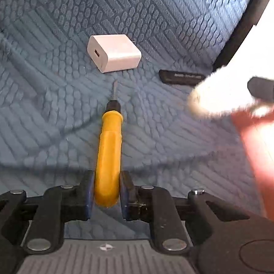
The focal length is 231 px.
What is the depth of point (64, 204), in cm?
9.5
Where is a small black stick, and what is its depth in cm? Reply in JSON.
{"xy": [181, 76], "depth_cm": 31.1}
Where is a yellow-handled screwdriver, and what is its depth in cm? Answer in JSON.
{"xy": [108, 150], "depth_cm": 16.5}
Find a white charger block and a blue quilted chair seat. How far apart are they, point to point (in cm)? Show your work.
White charger block: at (114, 52), depth ~ 27.0 cm
Blue quilted chair seat: at (34, 120), depth ~ 21.3 cm
Difference in the image plane ~ 11.3 cm
Depth difference = 27.0 - 21.3 = 5.7 cm
Straight-line distance = sqrt(difference in the image plane**2 + depth difference**2) = sqrt(11.3**2 + 5.7**2) = 12.7 cm
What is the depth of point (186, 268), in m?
0.050
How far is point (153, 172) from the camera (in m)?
0.214
